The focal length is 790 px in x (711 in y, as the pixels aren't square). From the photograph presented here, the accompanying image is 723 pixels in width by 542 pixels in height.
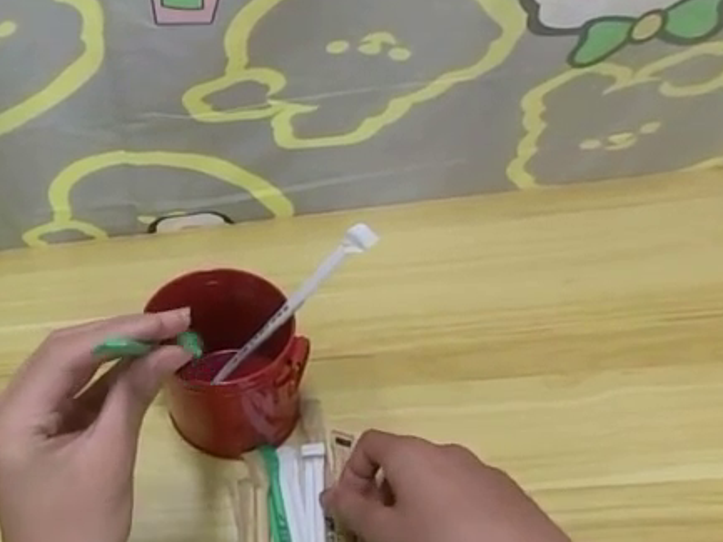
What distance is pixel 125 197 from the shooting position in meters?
0.638

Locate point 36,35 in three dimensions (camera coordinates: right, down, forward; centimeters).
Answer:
(-21.6, -18.2, 50.1)

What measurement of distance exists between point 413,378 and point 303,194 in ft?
0.612

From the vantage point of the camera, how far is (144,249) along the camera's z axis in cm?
66.8

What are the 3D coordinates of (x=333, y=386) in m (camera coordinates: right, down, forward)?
(-0.022, 0.089, 0.593)

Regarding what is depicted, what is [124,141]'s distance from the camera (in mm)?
594

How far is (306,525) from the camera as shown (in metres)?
0.520

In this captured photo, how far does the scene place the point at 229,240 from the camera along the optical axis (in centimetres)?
67.6

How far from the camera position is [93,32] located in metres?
0.516

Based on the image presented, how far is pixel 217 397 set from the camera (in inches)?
20.25

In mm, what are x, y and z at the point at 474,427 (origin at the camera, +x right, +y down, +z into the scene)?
(65, 109, 572)

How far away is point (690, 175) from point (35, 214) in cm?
52.1

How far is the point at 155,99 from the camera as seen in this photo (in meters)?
0.564

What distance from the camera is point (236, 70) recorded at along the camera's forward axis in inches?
21.85
